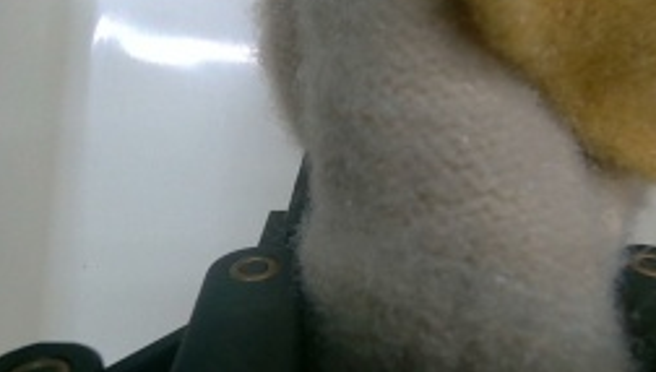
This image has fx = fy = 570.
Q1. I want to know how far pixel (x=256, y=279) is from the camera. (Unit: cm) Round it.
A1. 8 cm

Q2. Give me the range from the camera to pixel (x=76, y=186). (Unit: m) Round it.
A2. 0.18 m

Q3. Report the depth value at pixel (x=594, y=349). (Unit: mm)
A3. 61 mm

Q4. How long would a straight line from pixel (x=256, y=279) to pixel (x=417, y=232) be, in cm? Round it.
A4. 3 cm

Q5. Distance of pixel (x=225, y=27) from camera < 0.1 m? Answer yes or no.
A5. No

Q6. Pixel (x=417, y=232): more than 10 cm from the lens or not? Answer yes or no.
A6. No

